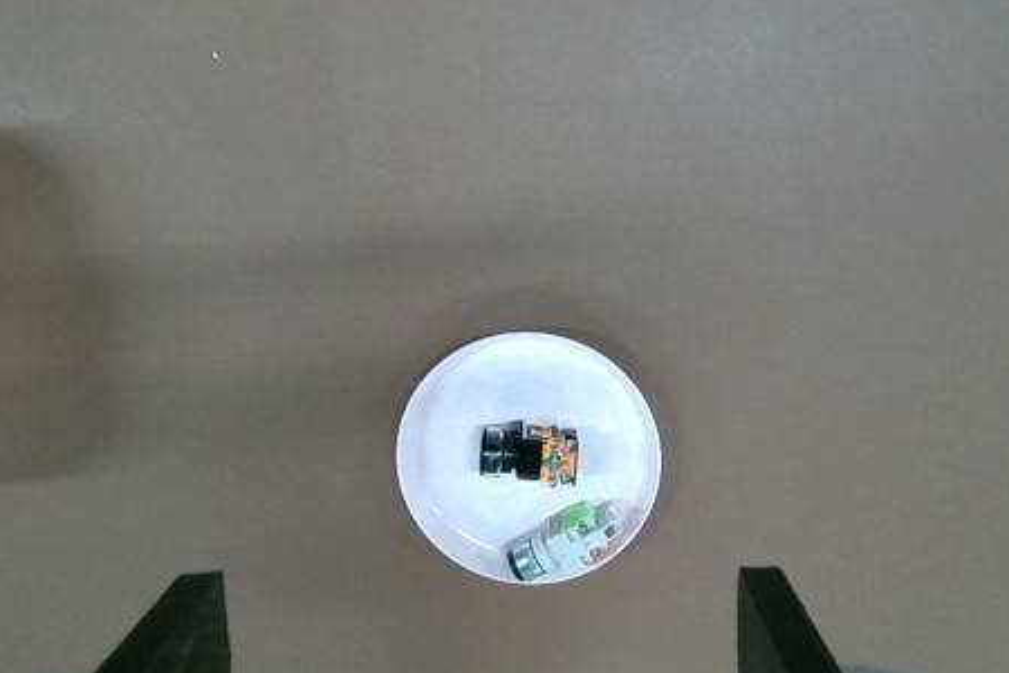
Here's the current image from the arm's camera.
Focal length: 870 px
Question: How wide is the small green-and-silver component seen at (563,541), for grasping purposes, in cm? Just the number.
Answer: 4.2

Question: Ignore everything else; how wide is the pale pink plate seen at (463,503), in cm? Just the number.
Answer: 18.2

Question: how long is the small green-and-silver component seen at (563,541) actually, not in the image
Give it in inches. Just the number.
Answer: 3.4

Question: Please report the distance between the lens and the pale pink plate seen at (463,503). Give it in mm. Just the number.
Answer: 622

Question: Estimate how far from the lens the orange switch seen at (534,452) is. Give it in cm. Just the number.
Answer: 58.9

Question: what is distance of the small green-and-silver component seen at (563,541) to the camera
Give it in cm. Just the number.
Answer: 59.2

